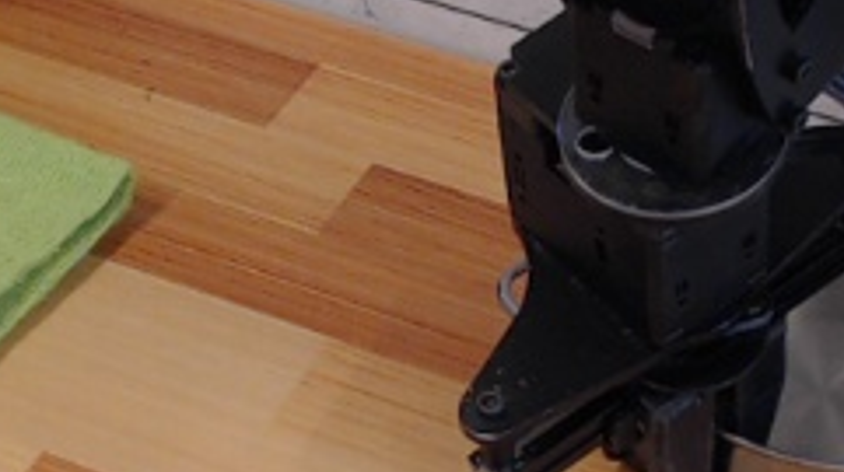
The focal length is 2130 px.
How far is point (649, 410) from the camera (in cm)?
41.1
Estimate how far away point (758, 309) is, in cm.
42.1
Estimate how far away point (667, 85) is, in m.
0.348
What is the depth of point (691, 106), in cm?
34.8
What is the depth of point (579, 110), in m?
0.374
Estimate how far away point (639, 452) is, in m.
0.423
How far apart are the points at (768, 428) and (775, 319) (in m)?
0.036
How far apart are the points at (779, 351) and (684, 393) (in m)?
0.025
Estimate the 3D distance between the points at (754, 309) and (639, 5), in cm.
9.6
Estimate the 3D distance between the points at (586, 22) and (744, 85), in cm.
2.8
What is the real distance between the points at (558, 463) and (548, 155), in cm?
6.3
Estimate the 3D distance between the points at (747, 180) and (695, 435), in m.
0.076
